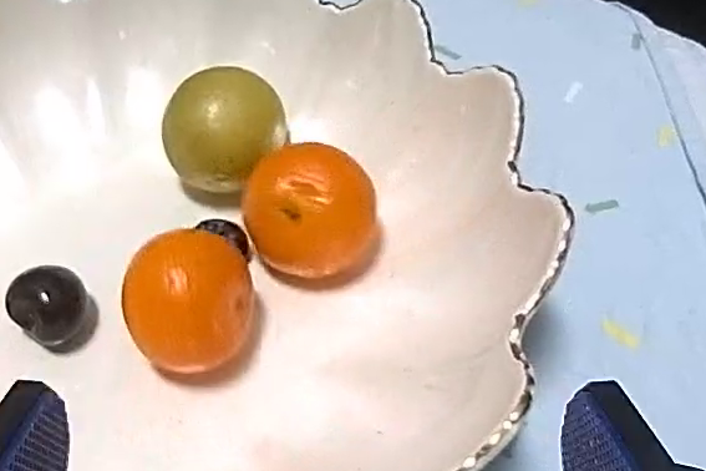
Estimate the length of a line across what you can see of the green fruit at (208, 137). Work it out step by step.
Physical span ≈ 4.7 cm
Endpoints: (175, 171), (265, 81)
Span in the image = √((265 − 175)² + (171 − 81)²) = 127 px
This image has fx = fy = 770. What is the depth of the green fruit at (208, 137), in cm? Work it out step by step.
Distance from the camera = focal length × physical span ÷ span in the image = 770 × 4.7 ÷ 127 = 28.5 cm
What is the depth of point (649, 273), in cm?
26.9
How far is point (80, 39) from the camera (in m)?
0.327
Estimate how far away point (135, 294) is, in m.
0.228
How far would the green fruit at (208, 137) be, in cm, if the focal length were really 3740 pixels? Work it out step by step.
Distance from the camera = focal length × physical span ÷ span in the image = 3740 × 4.7 ÷ 127 = 138.4 cm
